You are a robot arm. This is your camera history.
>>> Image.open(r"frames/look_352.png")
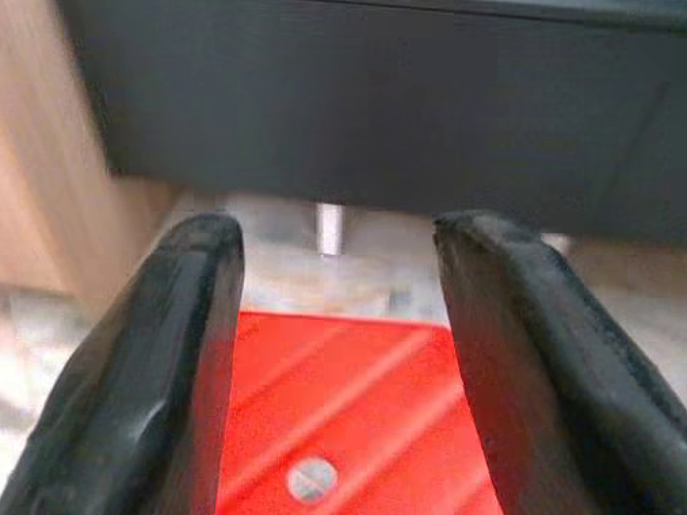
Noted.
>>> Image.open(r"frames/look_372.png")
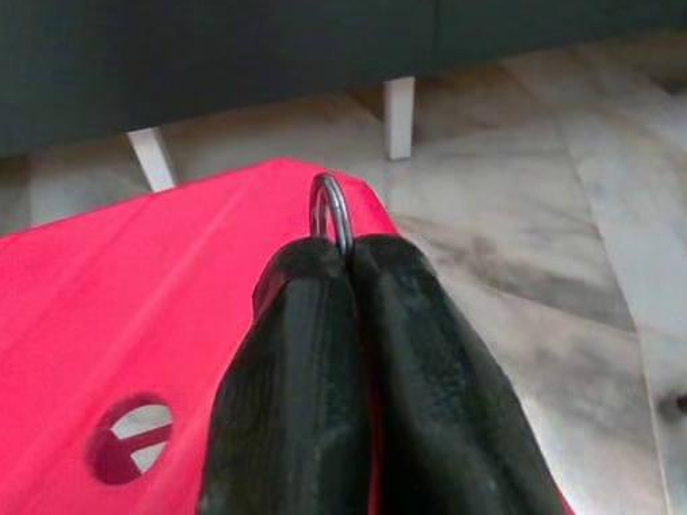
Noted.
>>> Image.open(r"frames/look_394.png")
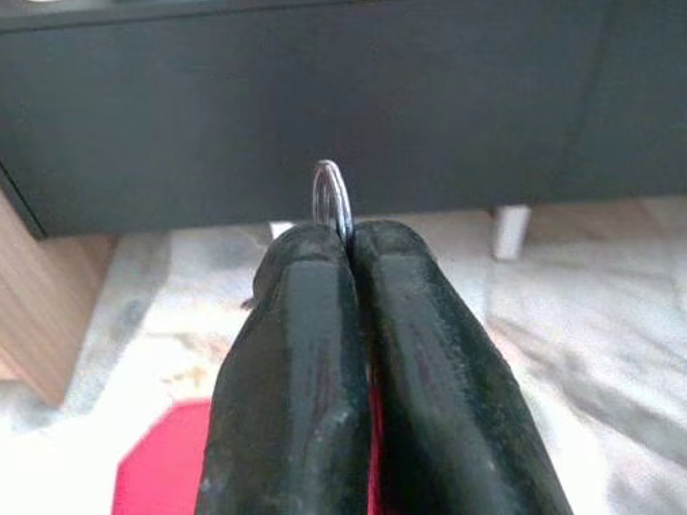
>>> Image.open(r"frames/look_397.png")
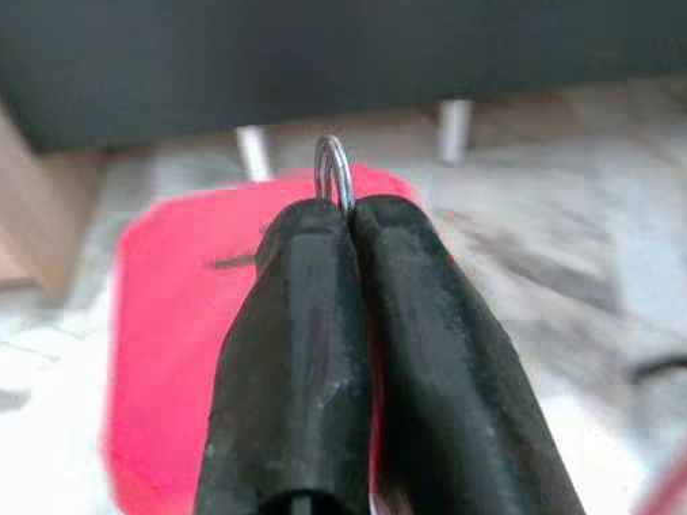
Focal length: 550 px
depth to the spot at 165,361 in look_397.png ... 37 centimetres
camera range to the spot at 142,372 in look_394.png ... 89 centimetres
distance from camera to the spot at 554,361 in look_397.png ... 84 centimetres
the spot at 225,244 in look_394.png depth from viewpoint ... 107 centimetres
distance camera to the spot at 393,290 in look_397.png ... 7 centimetres
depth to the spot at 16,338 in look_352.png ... 92 centimetres
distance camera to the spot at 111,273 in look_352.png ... 94 centimetres
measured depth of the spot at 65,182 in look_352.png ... 78 centimetres
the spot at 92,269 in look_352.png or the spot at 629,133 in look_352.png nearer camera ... the spot at 629,133 in look_352.png
